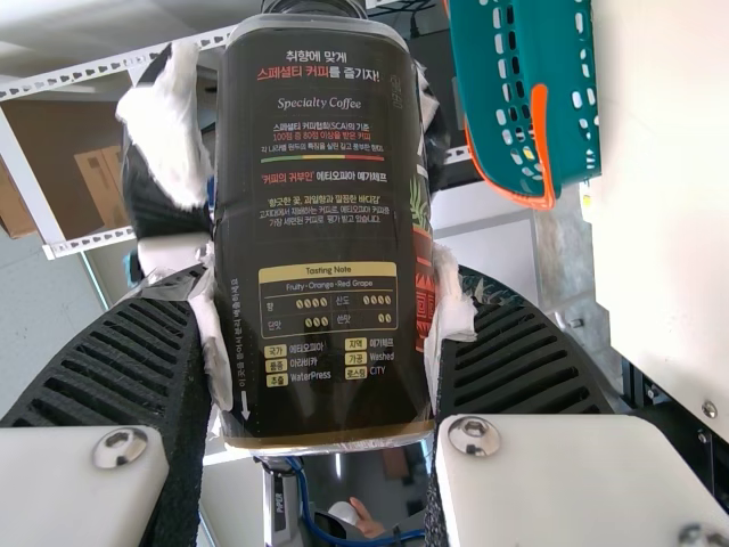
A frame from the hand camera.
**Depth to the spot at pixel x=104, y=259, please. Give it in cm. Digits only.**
233.2

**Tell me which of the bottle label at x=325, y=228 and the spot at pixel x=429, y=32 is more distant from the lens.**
spot at pixel x=429, y=32

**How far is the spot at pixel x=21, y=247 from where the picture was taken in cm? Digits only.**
199.3

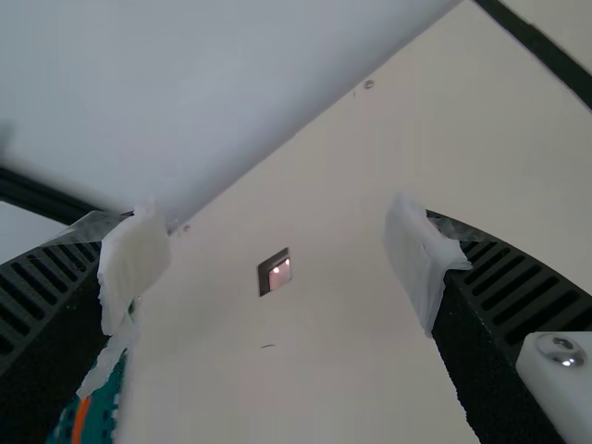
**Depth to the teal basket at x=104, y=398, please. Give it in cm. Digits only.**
62.0

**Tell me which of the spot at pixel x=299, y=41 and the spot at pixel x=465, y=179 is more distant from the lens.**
spot at pixel x=299, y=41

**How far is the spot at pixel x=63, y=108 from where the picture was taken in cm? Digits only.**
57.3

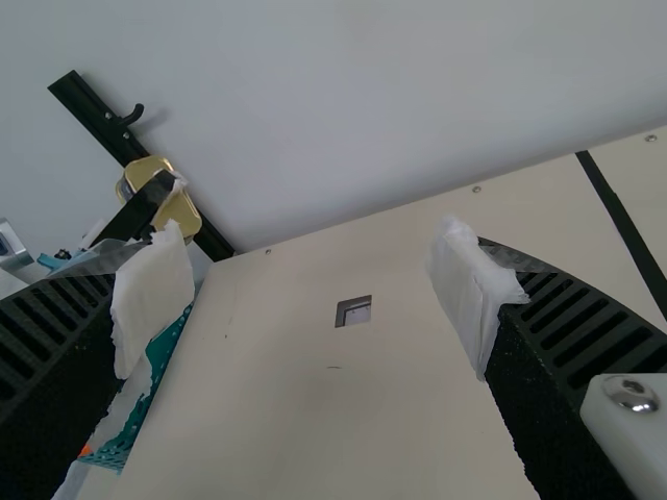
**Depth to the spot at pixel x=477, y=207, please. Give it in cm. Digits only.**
68.2

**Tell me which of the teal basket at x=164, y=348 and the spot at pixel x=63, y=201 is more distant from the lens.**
spot at pixel x=63, y=201

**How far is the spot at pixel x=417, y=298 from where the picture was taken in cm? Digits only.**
61.8

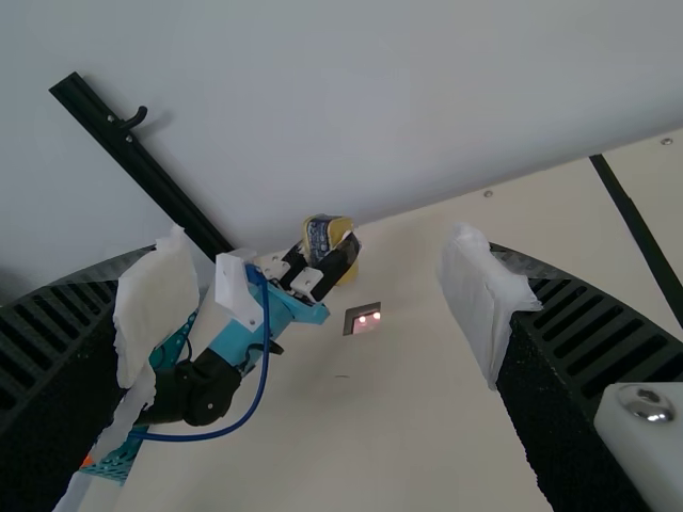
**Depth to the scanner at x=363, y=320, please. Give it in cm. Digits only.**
65.8

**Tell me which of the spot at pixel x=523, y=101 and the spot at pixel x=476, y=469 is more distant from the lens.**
spot at pixel x=523, y=101

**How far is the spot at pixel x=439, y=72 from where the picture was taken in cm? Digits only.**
65.0

